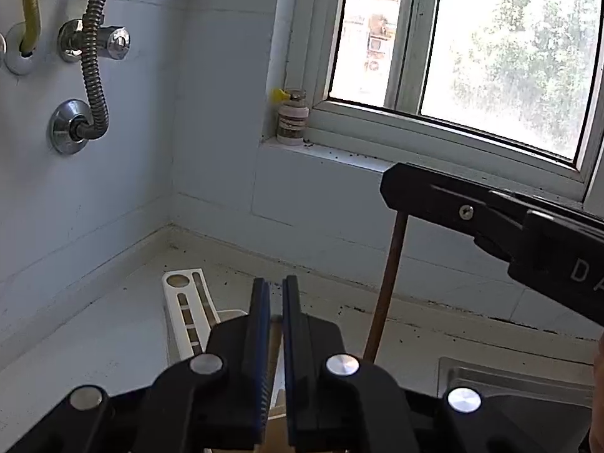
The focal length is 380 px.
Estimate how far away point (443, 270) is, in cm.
51.7
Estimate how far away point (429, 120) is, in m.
0.551
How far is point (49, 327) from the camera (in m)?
0.409
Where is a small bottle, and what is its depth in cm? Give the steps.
Location: (294, 111)
Opposite edges: (291, 145), (295, 89)
Apparent size = sqrt((295 - 291)^2 + (145 - 89)^2) = 56 px
True size ≈ 8.4 cm
Distance from the camera = focal length * true size / apparent size = 380 * 8.4 / 56 = 57.0 cm
